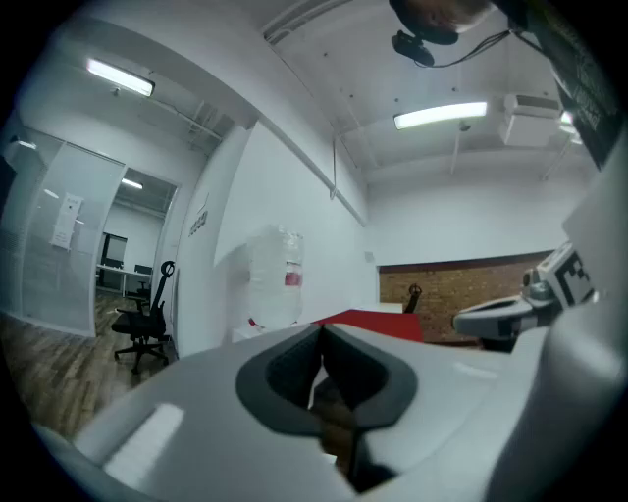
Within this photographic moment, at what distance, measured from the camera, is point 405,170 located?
7.058 feet

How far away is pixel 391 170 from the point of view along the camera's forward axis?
2.208 m

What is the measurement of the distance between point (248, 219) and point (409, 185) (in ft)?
8.808

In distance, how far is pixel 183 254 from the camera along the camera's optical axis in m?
1.173

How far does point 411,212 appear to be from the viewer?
2.164 meters

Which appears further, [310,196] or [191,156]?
[191,156]

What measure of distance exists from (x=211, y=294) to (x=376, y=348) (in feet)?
2.345

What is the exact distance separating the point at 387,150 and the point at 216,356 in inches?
106.68

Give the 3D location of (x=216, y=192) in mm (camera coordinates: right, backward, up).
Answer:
(-641, -803, 372)

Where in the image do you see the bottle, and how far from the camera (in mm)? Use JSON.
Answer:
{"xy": [275, 280], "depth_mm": 553}

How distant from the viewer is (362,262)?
7.279 ft

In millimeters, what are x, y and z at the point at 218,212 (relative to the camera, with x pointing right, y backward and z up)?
(-513, -674, 201)

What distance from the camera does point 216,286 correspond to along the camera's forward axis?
571 mm

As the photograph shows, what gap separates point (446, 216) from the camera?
185.7cm

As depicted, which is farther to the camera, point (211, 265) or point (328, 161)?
point (328, 161)

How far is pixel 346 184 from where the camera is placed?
1798 mm

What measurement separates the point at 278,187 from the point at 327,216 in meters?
0.626

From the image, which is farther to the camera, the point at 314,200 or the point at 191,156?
the point at 191,156
